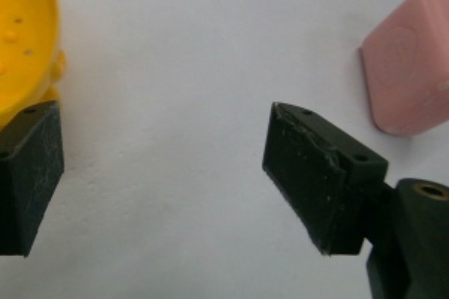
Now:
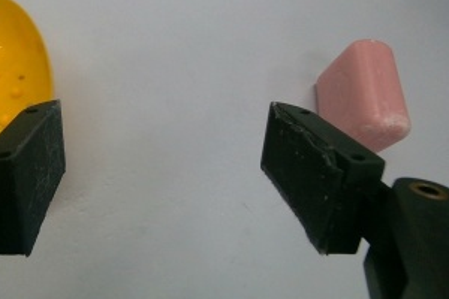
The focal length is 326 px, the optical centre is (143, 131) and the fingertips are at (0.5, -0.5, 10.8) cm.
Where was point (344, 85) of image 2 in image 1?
[407, 40]
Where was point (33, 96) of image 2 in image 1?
[33, 42]
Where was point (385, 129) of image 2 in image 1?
out of view
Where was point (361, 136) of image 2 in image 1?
[435, 97]
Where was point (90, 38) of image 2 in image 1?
out of view
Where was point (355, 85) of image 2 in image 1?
[424, 38]
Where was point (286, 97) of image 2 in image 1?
[326, 62]
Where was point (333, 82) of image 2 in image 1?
[388, 41]
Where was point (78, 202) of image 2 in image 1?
[87, 173]
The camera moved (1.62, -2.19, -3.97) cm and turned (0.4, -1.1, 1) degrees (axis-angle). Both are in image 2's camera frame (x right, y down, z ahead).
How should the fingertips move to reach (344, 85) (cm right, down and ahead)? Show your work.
In image 1: (407, 40)
Lens distortion: small
Without the rotation = (407, 40) rotated by (-0.4, 1.1, -1) degrees = (415, 36)
Shift in x = 415 - 344 = 71 px
Pixels from centre = 415 - 143 = 272 px
Depth = (focal length * move right - pixels from centre * move ahead) / shift = (326 * 1.62 - 272 * (-3.97)) / 71 = (528.12 - (-1079.84)) / 71 = 1607.96 / 71 = 22.6 cm
Right of the camera = (x - centre x) * depth / focal length = (344 - 143) * 22.6 / 326 = 13.9 cm
Down from the camera = (y - centre y) * depth / focal length = (85 - 131) * 22.6 / 326 = -3.2 cm
Offset = (right, down, depth) - fingertips = (13.9, -3.2, 22.6) - (0.5, -0.5, 10.8) = (13.4, -2.7, 11.8) cm
Would closing now pinch that exact spot? no
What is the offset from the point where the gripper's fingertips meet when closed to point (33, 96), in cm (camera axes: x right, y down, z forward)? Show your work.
In image 1: (33, 42)
Lens distortion: small
Without the rotation = (33, 42) rotated by (-0.4, 1.1, -1) degrees = (39, 47)
Shift in y = 47 - 96 = -49 px
Pixels from centre = 47 - 131 = -84 px
Depth = (focal length * move down - pixels from centre * move ahead) / shift = (326 * (-2.19) - (-84) * (-3.97)) / (-49) = (-713.94 - 333.48) / (-49) = -1047.42 / (-49) = 21.4 cm
Right of the camera = (x - centre x) * depth / focal length = (33 - 143) * 21.4 / 326 = -7.2 cm
Down from the camera = (y - centre y) * depth / focal length = (96 - 131) * 21.4 / 326 = -2.3 cm
Offset = (right, down, depth) - fingertips = (-7.2, -2.3, 21.4) - (0.5, -0.5, 10.8) = (-7.7, -1.8, 10.6) cm
Would closing now pinch that exact spot? no
